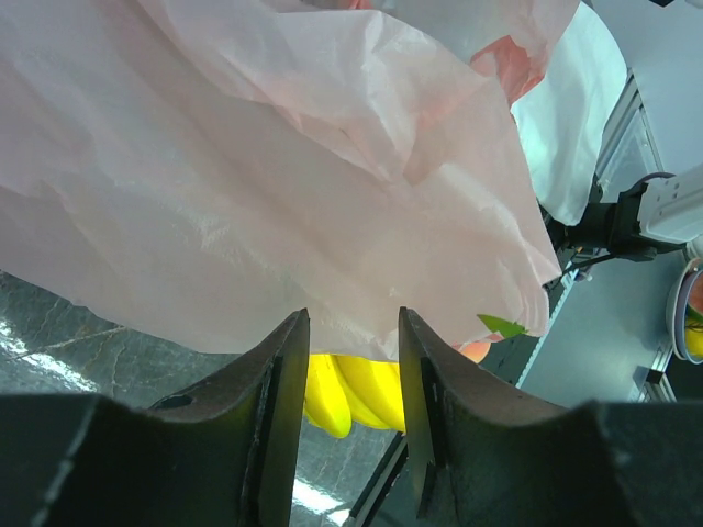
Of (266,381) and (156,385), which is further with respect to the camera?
(156,385)

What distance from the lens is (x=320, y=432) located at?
0.404m

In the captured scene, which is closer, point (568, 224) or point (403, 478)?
point (403, 478)

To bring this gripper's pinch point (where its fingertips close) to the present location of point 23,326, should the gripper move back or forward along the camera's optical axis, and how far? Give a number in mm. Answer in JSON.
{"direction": "forward", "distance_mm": 114}

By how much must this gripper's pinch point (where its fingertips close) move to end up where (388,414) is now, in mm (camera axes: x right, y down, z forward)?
(27, 103, 202)

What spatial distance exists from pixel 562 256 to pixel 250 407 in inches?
24.58

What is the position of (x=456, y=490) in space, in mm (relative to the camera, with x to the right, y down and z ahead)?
(14, 32, 61)

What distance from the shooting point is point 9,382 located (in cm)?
26.2

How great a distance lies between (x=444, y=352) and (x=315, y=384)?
209 mm

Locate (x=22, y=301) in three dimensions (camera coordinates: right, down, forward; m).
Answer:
(-0.206, 0.022, 0.262)

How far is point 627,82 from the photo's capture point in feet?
2.302

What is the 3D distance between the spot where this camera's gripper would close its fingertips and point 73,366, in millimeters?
233

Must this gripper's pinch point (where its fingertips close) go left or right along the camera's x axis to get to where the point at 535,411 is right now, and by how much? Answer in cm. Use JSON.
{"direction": "right", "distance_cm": 3.1}

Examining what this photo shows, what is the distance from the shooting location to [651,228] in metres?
0.471

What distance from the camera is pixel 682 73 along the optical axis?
66.9 cm

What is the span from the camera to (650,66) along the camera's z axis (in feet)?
2.246

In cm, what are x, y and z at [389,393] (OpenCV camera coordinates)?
(2.5, 10.1, 34.0)

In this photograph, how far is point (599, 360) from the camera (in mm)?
737

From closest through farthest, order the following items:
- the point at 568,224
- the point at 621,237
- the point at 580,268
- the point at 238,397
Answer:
the point at 238,397, the point at 621,237, the point at 568,224, the point at 580,268

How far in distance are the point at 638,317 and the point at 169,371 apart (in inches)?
33.14

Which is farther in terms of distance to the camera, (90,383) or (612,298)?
(612,298)

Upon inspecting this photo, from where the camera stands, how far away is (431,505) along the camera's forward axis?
0.084 meters

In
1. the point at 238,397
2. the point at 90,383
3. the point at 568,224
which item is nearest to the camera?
the point at 238,397

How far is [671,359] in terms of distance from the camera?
93.2 cm

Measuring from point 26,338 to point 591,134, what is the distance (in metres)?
0.648

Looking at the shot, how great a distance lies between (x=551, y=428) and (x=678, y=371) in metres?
1.132

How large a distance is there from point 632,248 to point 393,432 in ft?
1.187
